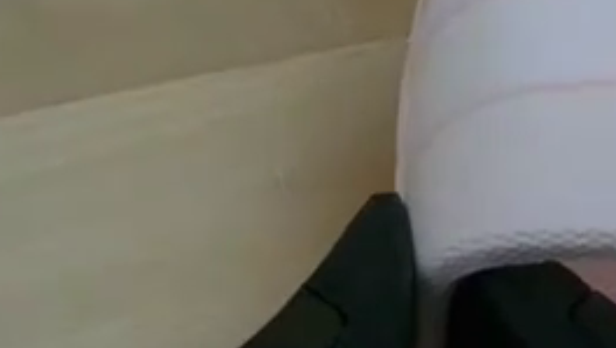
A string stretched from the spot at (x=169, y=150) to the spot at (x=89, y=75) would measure 1.0 inches.
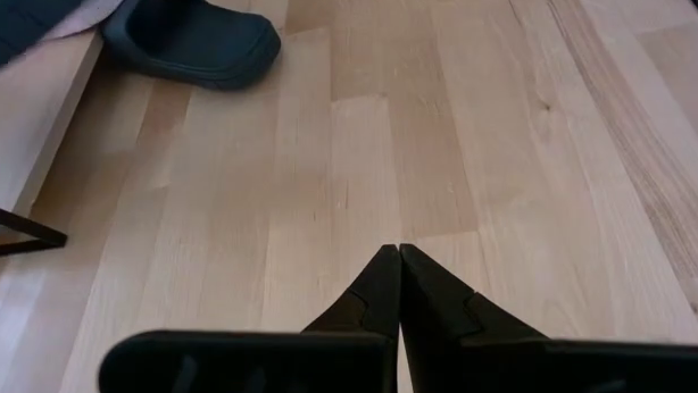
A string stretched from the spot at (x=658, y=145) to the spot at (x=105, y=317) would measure 15.1 inches.
